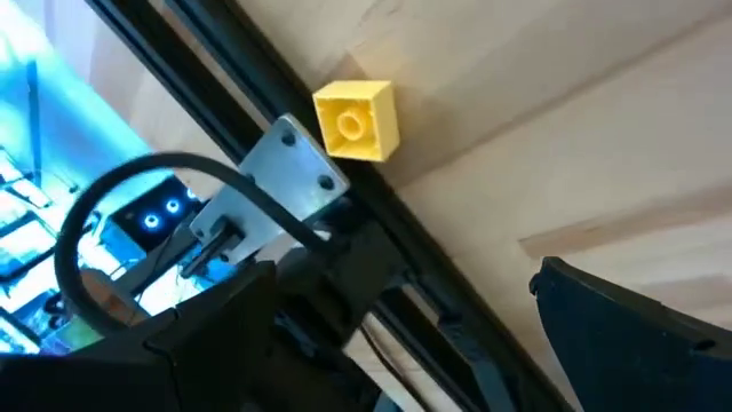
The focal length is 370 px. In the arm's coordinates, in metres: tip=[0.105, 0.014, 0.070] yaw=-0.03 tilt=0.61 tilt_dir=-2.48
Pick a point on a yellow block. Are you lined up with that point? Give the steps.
Yellow block: pixel (357, 118)
Where the gripper would land, going straight down: (482, 138)
Error right in the image ≈ -0.052 m
Error up in the image ≈ 0.007 m
Image right, in the arm's axes = (cos(yaw), sin(yaw)) = (cos(-0.03), sin(-0.03)) = (1.000, -0.030)
Image up, in the arm's axes = (-sin(yaw), cos(yaw)) = (0.030, 1.000)
Move = error right × image right + error up × image up = -0.052 × (1.000, -0.030) + 0.007 × (0.030, 1.000) = (-0.052, 0.009) m
Goal = tip + move = (0.105, 0.014) + (-0.052, 0.009) = (0.053, 0.023) m
Distance to move = √((-0.052)² + 0.009²) = 0.053 m
Lined up (within 0.02 m)? 0.053 ≥ 0.02, so no
